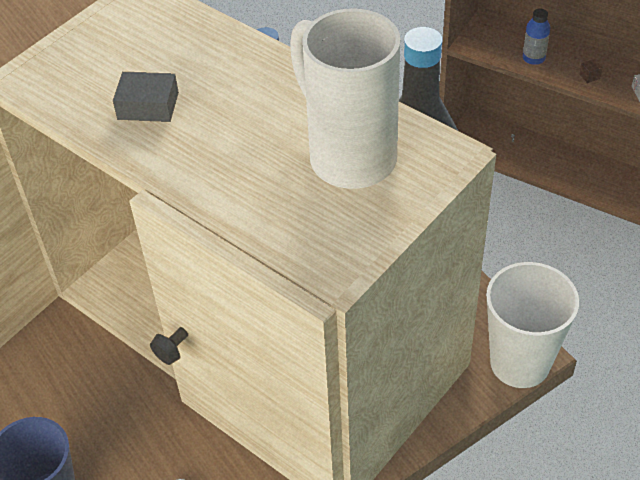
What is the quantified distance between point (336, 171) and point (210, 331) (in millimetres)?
171

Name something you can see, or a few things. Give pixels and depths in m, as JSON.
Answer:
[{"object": "block", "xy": [146, 96], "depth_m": 0.818}, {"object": "cup", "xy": [528, 310], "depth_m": 0.993}]

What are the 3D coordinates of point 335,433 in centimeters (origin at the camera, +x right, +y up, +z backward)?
(1.2, -14.9, -82.1)

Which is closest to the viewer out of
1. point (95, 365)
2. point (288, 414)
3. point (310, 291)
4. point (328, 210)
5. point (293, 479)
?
point (310, 291)

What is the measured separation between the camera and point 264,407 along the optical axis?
2.840ft

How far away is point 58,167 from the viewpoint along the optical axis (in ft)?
3.199

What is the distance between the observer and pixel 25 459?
924mm

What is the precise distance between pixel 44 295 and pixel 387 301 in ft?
1.445

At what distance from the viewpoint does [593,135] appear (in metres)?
2.415

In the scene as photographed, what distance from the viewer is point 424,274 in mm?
792

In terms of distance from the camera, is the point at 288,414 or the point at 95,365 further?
the point at 95,365

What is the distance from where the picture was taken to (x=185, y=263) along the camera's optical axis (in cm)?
78.4

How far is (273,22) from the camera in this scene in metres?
2.814

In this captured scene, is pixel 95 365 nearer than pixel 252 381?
No

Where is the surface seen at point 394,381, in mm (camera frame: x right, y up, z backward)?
(60, -114, -855)

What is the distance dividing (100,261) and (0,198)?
173mm

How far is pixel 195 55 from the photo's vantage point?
87.8 centimetres

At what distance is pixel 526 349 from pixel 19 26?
0.801 m
